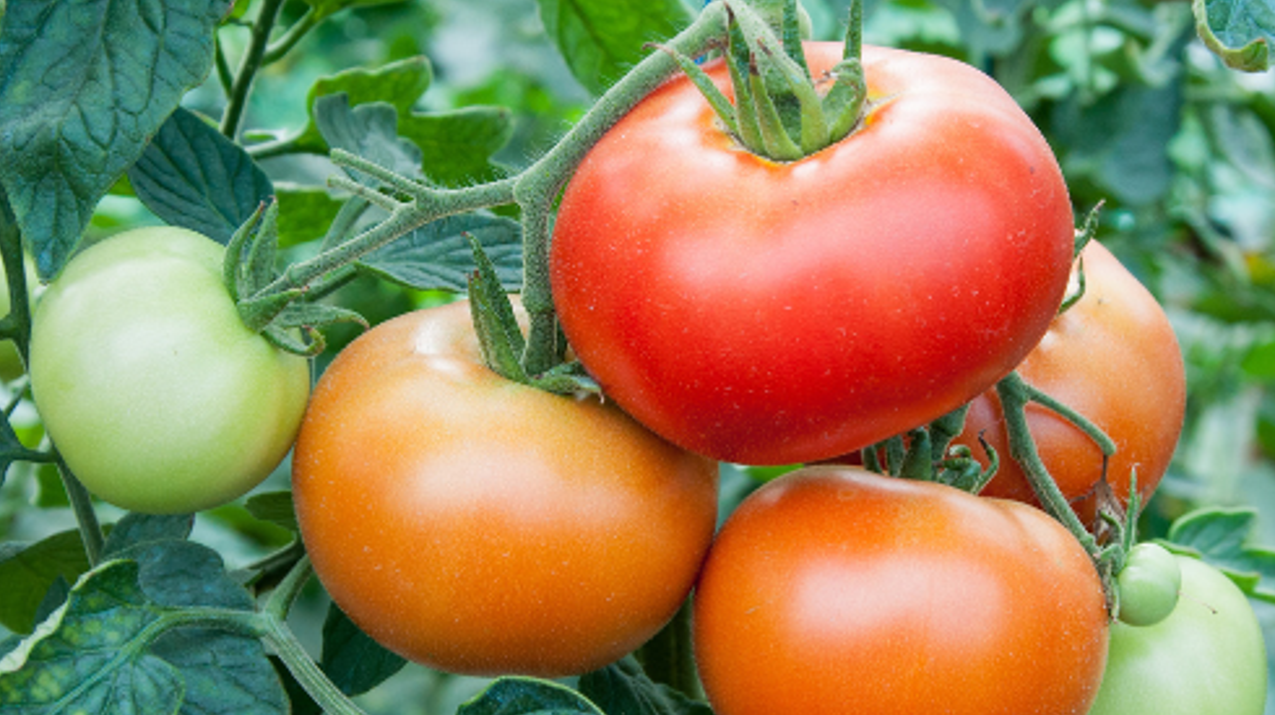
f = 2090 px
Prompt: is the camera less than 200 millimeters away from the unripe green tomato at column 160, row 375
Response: no

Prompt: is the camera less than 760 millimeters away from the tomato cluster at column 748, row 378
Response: yes

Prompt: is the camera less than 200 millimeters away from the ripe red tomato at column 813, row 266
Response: no

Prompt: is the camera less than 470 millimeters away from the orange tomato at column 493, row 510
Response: yes

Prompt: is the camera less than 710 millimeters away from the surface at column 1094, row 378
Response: yes

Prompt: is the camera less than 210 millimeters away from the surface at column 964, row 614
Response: no

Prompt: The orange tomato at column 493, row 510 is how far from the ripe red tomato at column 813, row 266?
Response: It comes to 71 millimeters.

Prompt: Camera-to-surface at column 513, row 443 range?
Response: The camera is 348 millimeters from the surface at column 513, row 443.

